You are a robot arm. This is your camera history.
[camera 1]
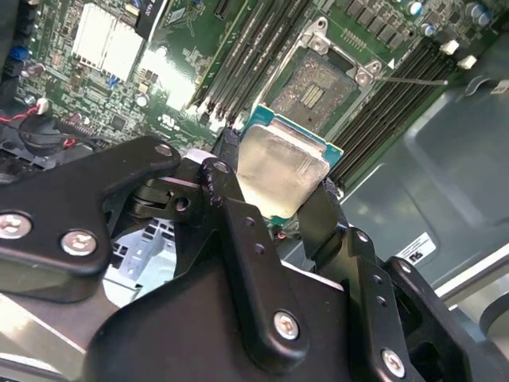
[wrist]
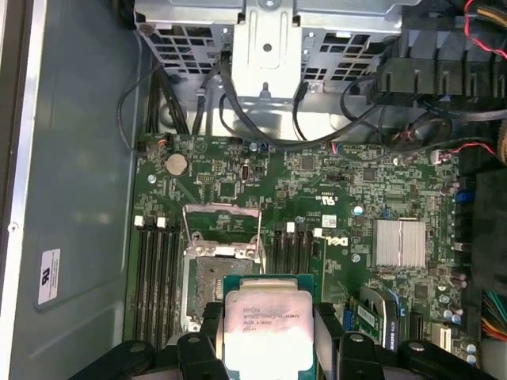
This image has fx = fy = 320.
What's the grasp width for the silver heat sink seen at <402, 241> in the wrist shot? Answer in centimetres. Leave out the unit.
4.6
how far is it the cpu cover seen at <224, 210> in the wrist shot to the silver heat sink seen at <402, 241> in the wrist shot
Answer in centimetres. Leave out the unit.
16.4
